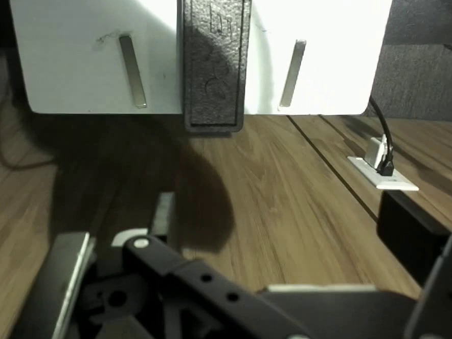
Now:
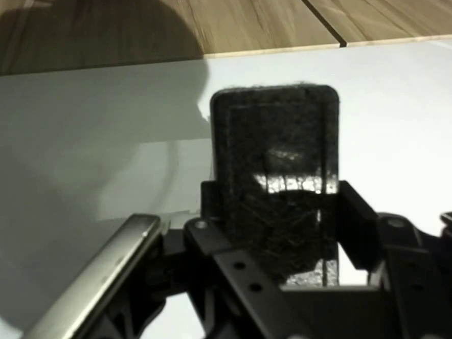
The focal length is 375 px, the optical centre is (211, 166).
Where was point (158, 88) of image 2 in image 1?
out of view
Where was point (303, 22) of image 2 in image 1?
hidden
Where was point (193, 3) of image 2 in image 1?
[280, 262]
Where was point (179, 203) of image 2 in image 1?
out of view
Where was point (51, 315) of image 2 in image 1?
on the gripper
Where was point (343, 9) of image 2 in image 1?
out of view
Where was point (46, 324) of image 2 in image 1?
on the gripper
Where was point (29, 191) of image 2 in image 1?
out of view
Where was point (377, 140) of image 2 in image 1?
out of view
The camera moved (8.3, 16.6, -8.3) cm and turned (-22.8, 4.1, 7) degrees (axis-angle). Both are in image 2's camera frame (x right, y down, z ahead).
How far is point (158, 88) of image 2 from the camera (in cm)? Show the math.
In image 1: out of view, so can't triangulate
Estimated depth ≈ 42.5 cm
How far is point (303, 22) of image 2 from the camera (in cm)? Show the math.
In image 1: hidden, so can't triangulate
Estimated depth ≈ 52.9 cm
